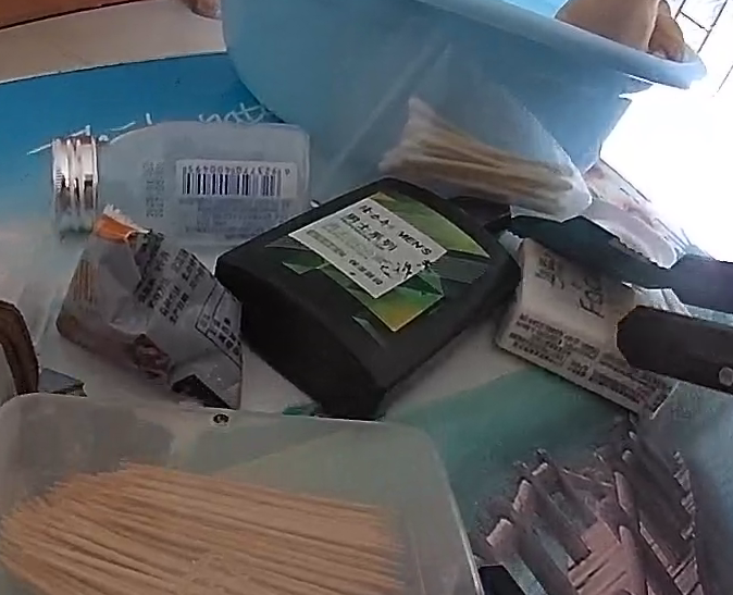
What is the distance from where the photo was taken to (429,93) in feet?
0.727

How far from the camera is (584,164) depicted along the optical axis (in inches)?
11.18

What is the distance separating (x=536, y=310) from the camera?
209 mm

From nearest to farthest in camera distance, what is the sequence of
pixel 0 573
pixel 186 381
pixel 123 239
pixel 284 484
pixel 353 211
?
pixel 0 573
pixel 284 484
pixel 123 239
pixel 186 381
pixel 353 211

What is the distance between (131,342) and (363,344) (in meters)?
0.056

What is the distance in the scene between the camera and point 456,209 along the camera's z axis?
8.92 inches

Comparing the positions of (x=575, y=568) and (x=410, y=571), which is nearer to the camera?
(x=410, y=571)

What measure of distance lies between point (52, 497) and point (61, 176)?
0.383 ft

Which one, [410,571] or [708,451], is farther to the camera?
[708,451]

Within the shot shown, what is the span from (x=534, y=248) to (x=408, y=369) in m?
0.089

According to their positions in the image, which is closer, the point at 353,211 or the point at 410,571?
the point at 410,571

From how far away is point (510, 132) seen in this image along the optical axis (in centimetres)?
23.3

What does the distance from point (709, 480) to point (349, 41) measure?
19.4cm

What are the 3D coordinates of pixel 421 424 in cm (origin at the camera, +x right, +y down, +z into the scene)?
(1.6, 3.5, 18.3)

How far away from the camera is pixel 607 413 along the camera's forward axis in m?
0.213

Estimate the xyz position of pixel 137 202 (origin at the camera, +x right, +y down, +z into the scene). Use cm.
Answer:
(-6.7, -2.9, 19.0)

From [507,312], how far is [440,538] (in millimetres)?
125

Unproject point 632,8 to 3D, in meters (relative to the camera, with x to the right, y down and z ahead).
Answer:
(0.110, -0.114, 0.233)

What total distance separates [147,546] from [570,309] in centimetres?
16.0

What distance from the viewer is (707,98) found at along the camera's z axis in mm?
1208

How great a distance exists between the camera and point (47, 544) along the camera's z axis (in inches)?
3.38

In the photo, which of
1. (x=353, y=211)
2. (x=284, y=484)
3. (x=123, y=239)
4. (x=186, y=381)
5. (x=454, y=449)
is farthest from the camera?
(x=353, y=211)

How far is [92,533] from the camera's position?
9.0cm
